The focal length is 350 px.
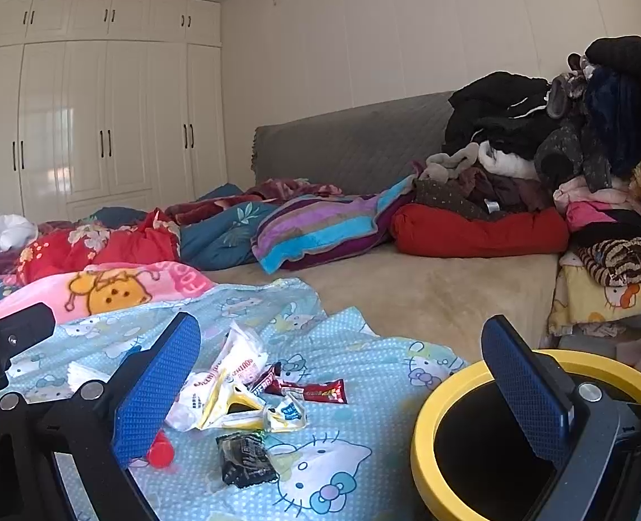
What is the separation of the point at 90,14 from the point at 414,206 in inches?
124.40

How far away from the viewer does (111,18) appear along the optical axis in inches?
81.26

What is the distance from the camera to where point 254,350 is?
0.39 metres

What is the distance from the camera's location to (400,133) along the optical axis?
1.65 meters

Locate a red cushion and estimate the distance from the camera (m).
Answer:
[478,230], 0.852 m

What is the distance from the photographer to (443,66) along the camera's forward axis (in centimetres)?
157.0

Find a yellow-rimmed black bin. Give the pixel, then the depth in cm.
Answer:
(456, 392), 32.3 cm

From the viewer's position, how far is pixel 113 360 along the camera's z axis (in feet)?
1.54

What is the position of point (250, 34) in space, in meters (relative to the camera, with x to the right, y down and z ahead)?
(-0.662, -2.000, 2.563)

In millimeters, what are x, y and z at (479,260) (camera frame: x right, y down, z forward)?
(412, 7, 831)

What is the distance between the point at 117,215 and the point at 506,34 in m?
2.23

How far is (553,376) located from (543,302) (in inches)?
31.20

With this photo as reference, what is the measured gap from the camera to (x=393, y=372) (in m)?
0.41

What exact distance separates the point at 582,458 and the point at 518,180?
1.04 m

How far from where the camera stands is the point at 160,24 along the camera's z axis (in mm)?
2409

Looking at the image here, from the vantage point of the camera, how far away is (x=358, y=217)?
1029 mm

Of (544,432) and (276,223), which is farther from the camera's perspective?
(276,223)

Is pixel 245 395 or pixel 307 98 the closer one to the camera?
pixel 245 395

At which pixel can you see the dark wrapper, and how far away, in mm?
[246,459], 268 mm

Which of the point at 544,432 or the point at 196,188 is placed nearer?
the point at 544,432
